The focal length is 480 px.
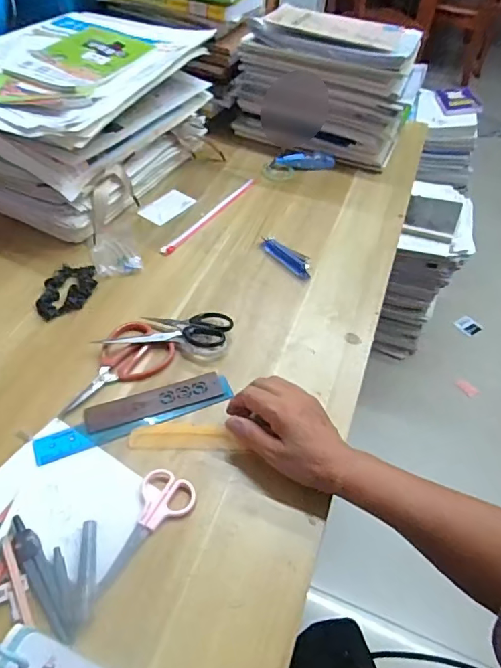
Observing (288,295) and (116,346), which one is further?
(288,295)

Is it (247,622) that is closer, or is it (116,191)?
(247,622)

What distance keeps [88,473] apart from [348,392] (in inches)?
11.30

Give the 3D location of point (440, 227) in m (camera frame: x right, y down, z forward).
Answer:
(0.502, -0.280, 1.268)

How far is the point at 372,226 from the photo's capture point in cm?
75.3

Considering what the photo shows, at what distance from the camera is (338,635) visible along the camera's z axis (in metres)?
0.479

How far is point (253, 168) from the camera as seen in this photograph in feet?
2.796

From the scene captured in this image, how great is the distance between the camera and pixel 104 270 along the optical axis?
0.646 m

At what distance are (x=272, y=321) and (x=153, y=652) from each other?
371mm

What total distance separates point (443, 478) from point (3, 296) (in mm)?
1553

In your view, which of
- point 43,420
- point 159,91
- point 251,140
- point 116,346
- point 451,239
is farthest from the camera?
point 451,239

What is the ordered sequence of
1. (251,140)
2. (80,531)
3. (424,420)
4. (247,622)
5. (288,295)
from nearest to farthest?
1. (247,622)
2. (80,531)
3. (288,295)
4. (251,140)
5. (424,420)

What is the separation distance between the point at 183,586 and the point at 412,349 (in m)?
1.270

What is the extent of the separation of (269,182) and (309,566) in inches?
24.52

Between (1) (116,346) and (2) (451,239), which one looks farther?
(2) (451,239)

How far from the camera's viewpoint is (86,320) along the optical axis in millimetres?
590

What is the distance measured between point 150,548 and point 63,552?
7.3 centimetres

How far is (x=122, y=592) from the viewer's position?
1.300 ft

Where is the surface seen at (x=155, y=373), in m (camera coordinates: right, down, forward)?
(-0.109, 0.045, 0.547)

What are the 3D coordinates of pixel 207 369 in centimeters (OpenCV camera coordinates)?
(-5.0, 4.1, 55.4)

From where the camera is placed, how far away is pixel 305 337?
0.599 metres

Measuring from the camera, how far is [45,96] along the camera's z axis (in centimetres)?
62.3

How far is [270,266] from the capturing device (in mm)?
677
